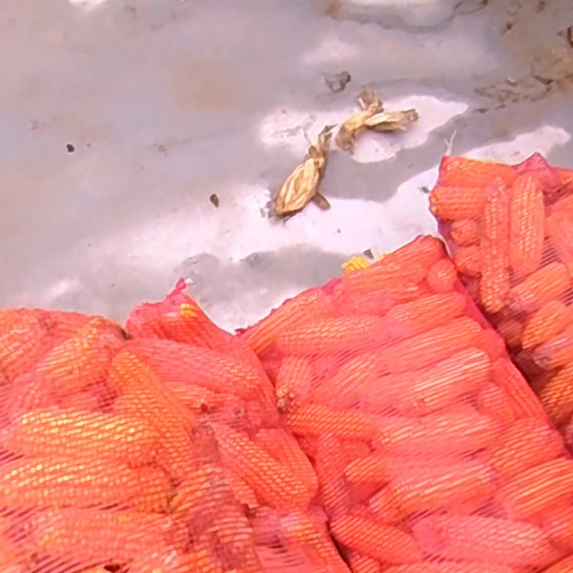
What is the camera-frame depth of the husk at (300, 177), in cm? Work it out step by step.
Opposite edges: (335, 125), (271, 216)
Actual size across the view: about 30.5 cm
Size in the image = sqrt((335 - 271)^2 + (216 - 125)^2) = 111 px
Focal length: about 590 px
Depth = focal length * actual size / size in the image = 590 * 30.5 / 111 = 162.1 cm
